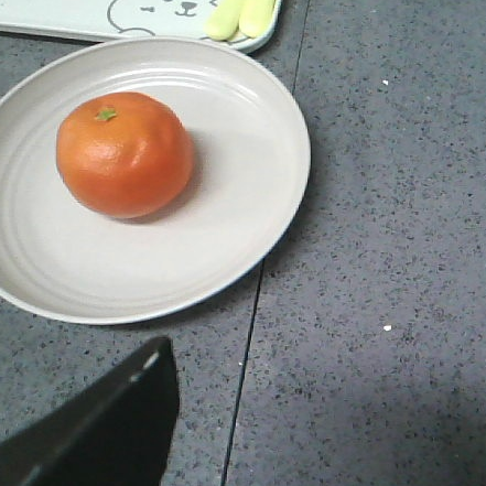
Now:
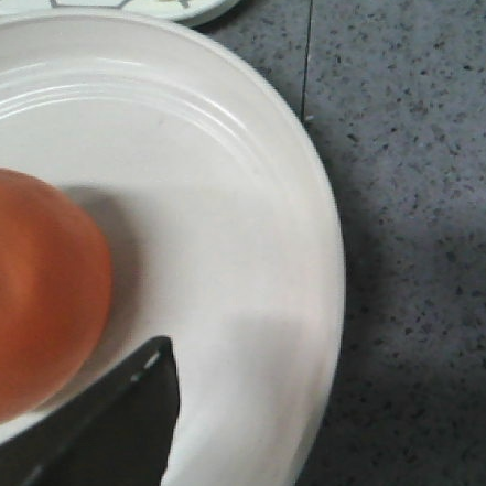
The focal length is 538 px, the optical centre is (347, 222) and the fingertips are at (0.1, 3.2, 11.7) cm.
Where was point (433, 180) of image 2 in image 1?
[357, 139]
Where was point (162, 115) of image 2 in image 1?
[218, 96]
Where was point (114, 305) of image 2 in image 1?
[191, 177]
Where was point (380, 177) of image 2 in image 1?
[329, 137]
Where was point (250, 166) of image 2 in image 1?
[264, 123]
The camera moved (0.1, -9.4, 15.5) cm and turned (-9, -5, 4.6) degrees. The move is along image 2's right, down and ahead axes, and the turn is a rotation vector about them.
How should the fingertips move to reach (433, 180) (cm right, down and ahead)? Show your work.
Same point in image 1: (357, 139)
Lens distortion: small
Corrected for the turn = (357, 139) rotated by (9, 5, -4.6) degrees = (395, 46)
Shift in y = 46 − 180 = -134 px
Pixels from centre = 46 − 222 = -176 px
Depth = (focal length × move down − pixels from centre × move ahead) ÷ shift = (538 × (-9.4) − (-176) × 15.5) ÷ (-134) = (-5057.2 − (-2728)) ÷ (-134) = -2329.2 ÷ (-134) = 17.4 cm
Right of the camera = (x − centre x) × depth ÷ focal length = (433 − 347) × 17.4 ÷ 538 = 2.8 cm
Down from the camera = (y − centre y) × depth ÷ focal length = (180 − 222) × 17.4 ÷ 538 = -1.4 cm
From the fingertips = (right, down, depth) − fingertips = (2.8, -1.4, 17.4) − (0.1, 3.2, 11.7) = (2.7, -4.6, 5.7) cm
If I closed now, would that point be between the fingertips? no
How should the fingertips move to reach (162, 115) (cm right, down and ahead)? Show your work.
Same point in image 1: (218, 96)
Lens distortion: small
Corrected for the turn = (218, 96) rotated by (9, 5, -4.6) degrees = (248, 15)
Shift in y = 15 − 115 = -100 px
Pixels from centre = 15 − 222 = -207 px
Depth = (focal length × move down − pixels from centre × move ahead) ÷ shift = (538 × (-9.4) − (-207) × 15.5) ÷ (-100) = (-5057.2 − (-3208.5)) ÷ (-100) = -1848.7 ÷ (-100) = 18.5 cm
Right of the camera = (x − centre x) × depth ÷ focal length = (162 − 347) × 18.5 ÷ 538 = -6.4 cm
Down from the camera = (y − centre y) × depth ÷ focal length = (115 − 222) × 18.5 ÷ 538 = -3.7 cm
From the fingertips = (right, down, depth) − fingertips = (-6.4, -3.7, 18.5) − (0.1, 3.2, 11.7) = (-6.5, -6.9, 6.8) cm
If I closed now, would that point be between the fingertips? no
